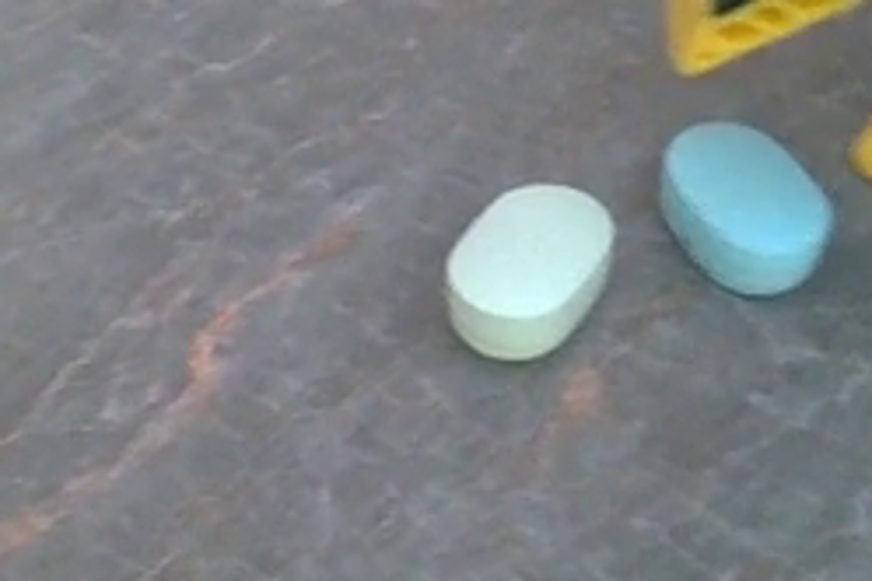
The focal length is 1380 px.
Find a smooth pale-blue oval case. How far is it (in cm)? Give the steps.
Pixel: (744, 208)
Edge pixels: (675, 140), (808, 274)
Size in the image = sqrt((808 - 675)^2 + (274 - 140)^2) = 189 px
True size: about 5.9 cm
Depth = focal length * true size / size in the image = 1380 * 5.9 / 189 = 43.1 cm
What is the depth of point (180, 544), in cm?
37.7
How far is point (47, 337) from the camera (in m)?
0.431
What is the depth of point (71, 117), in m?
0.503
